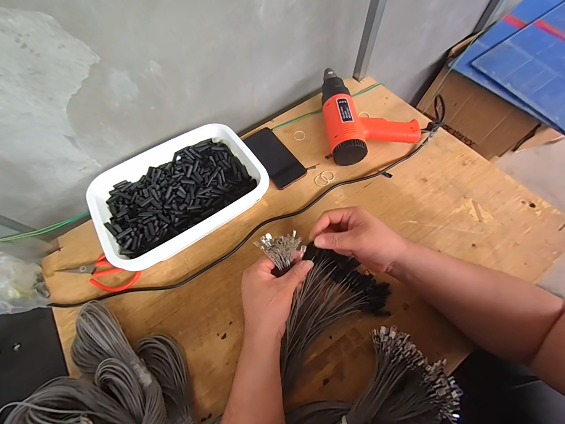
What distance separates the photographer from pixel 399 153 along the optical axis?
0.553 metres

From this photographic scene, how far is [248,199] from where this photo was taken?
46.8cm

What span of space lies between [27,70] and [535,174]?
2.101 metres

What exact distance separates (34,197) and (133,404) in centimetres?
42.8

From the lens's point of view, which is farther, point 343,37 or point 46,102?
point 343,37

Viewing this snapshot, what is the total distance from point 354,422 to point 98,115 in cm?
64.0

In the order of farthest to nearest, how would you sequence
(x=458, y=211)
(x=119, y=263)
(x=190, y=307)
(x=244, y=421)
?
(x=458, y=211), (x=190, y=307), (x=119, y=263), (x=244, y=421)

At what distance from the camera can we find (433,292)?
0.354 m

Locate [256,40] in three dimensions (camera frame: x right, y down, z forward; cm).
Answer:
(-5.6, -36.8, 51.6)

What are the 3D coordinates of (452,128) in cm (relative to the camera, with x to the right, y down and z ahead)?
(81.0, -39.8, 114.4)

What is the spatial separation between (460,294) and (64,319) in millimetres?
649

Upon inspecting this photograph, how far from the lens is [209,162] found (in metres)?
0.495

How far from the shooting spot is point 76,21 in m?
0.340

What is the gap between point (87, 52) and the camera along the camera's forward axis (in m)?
0.369

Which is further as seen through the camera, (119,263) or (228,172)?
(228,172)

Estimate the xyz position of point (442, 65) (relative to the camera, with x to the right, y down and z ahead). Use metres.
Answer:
(0.722, -0.661, 1.086)

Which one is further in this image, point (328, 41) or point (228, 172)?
point (328, 41)

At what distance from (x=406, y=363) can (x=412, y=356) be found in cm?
1.3

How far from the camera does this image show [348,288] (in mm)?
413

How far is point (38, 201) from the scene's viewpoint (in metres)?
0.478

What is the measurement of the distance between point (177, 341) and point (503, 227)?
0.629 metres

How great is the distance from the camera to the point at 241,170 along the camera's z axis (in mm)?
491

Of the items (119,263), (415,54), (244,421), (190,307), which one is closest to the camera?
(244,421)
